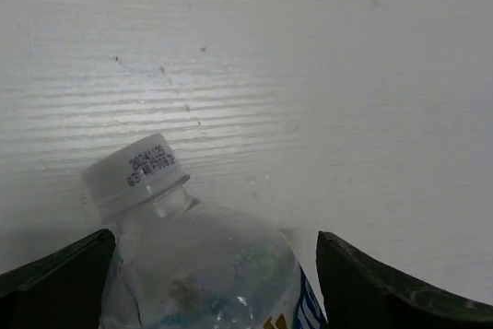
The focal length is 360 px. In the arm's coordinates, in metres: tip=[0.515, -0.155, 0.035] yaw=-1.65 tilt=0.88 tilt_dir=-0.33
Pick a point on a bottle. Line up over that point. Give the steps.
Bottle: at (214, 324)
Going straight down, the gripper lands at: (214, 239)
Offset right in the picture: about -0.011 m
Offset up in the picture: about -0.019 m
Picture right, in the arm's axes = (cos(yaw), sin(yaw)) = (cos(-1.65), sin(-1.65)) = (-0.079, -0.997)
Picture up, in the arm's axes = (-sin(yaw), cos(yaw)) = (0.997, -0.079)
Move = offset right * picture right + offset up * picture up = -0.011 * (-0.079, -0.997) + (-0.019) * (0.997, -0.079) = (-0.018, 0.012) m
Goal = tip + move = (0.515, -0.155) + (-0.018, 0.012) = (0.497, -0.143) m
Distance to move = sqrt((-0.018)^2 + 0.012^2) = 0.022 m
Already lined up (within 0.02 m)? 0.022 >= 0.02, so no
